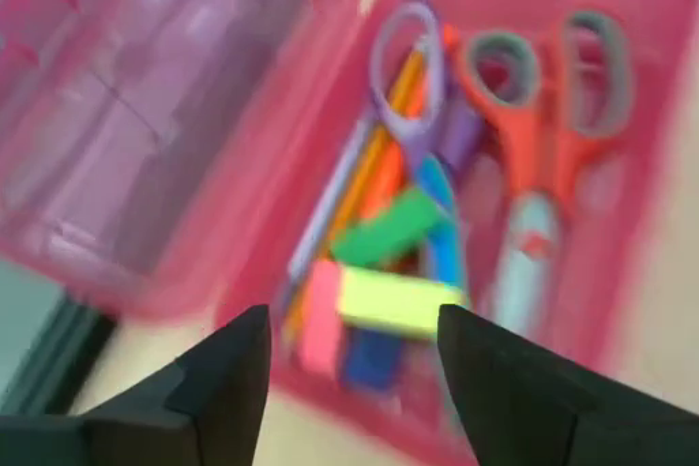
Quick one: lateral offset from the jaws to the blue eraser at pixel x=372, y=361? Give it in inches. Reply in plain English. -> The lateral shift required before the jaws line up with the blue eraser at pixel x=372, y=361 is 0.5 in right.
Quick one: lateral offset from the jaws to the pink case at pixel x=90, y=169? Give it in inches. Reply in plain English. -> The lateral shift required before the jaws line up with the pink case at pixel x=90, y=169 is 4.9 in left.
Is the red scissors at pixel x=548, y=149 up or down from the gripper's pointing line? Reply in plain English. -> In the tool frame, the vertical direction toward the red scissors at pixel x=548, y=149 is up.
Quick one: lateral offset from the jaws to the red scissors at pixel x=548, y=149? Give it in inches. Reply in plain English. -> The lateral shift required before the jaws line up with the red scissors at pixel x=548, y=149 is 3.4 in right.
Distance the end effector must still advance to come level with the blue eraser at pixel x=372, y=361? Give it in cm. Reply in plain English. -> The approach-axis offset between the TCP and the blue eraser at pixel x=372, y=361 is 5.4 cm.
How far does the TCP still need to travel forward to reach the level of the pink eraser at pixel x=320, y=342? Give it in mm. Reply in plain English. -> To be level with the pink eraser at pixel x=320, y=342, the gripper must still advance 59 mm.
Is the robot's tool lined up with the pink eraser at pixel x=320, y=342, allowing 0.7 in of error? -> No
